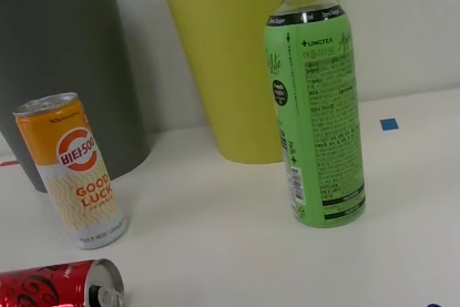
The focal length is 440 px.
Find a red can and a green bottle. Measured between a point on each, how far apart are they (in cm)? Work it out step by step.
Red can: pixel (55, 303), depth ~ 26.6 cm
Green bottle: pixel (315, 105), depth ~ 30.9 cm
Gap in the image plane ~ 21.0 cm
Depth gap = 30.9 - 26.6 = 4.3 cm
Straight-line distance = sqrt(gap in the image plane**2 + depth gap**2) = sqrt(21.0**2 + 4.3**2) = 21.4 cm
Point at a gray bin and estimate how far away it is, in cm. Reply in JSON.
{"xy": [68, 62], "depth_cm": 46.2}
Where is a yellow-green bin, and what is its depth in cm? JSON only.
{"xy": [233, 30], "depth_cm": 42.3}
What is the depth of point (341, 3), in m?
0.575
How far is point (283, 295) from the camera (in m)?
0.300
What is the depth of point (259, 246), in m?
0.356
